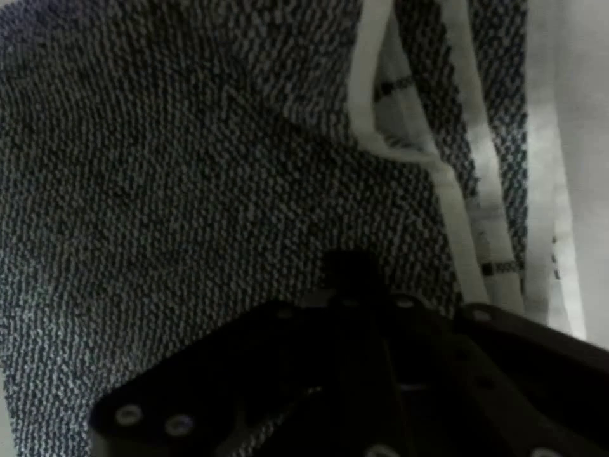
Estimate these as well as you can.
How far into the scene is the folded towel near [167, 190], counting from the camera? (in cm)
Answer:
17.2cm
The surface at [460, 350] — depth? (in cm)
Answer:
10.2cm
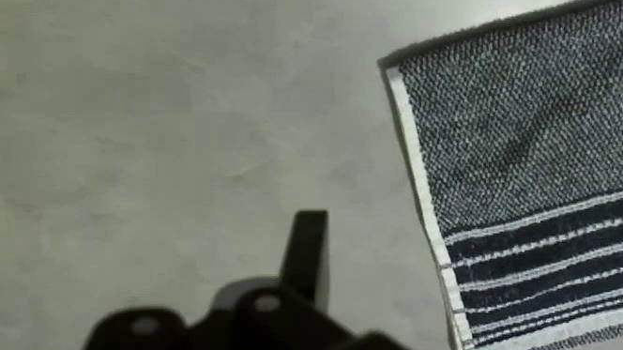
How far into the scene is the surface at [64, 98], counting from the camera? (in cm)
Answer:
40.1cm
The surface at [613, 280] — depth? (in cm)
Answer:
43.9cm
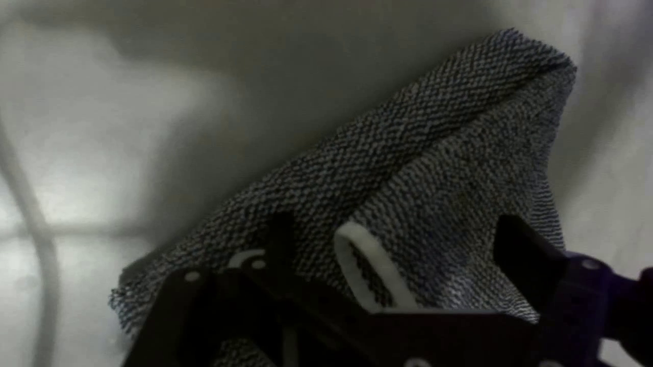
How far into the scene is the towel near [459, 158], counting from the camera? (in cm)
Answer:
17.5cm
The surface at [259, 235] — depth? (in cm)
Answer:
15.4cm
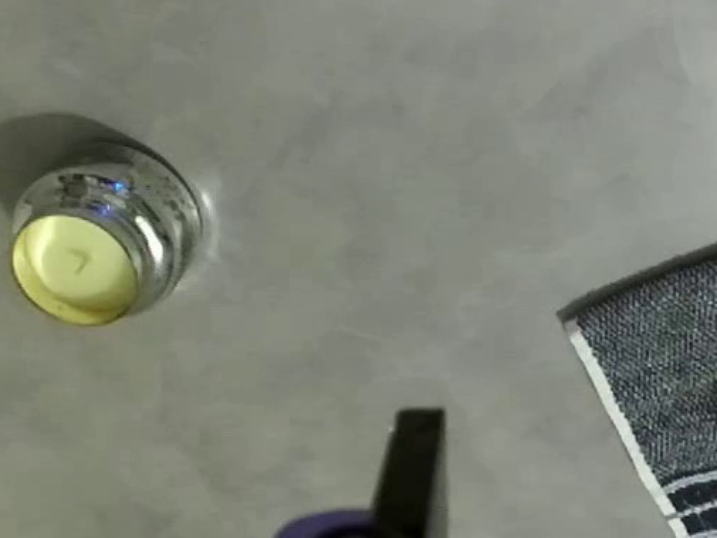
How far into the scene is the silver candle jar near [107, 233], counting from the camera? (in cm)
Answer:
49.4cm
The surface at [687, 426] — depth? (in cm)
Answer:
53.6cm
